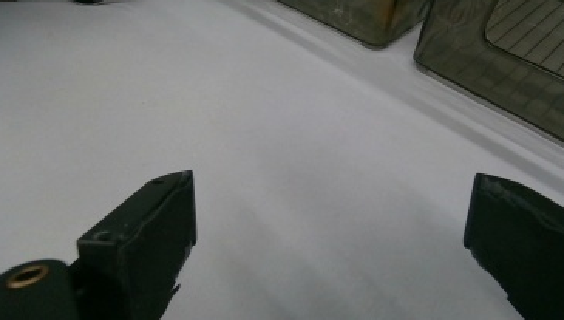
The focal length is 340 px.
Which sits further from the lens, the point at x=163, y=42 or the point at x=346, y=180? The point at x=163, y=42
How much deeper does the point at x=172, y=44 sit in the image than the point at x=337, y=243? Approximately 98 mm
What distance is the point at x=410, y=149 from the camera at? Approximately 169 mm
How far does the camera sit from the point at x=563, y=201? Approximately 146 mm
Estimate how far the point at x=136, y=243 lies from the point at x=410, y=149 in the physical scene. Approximately 141 mm
camera to the point at x=136, y=243 distance pls Approximately 65 mm
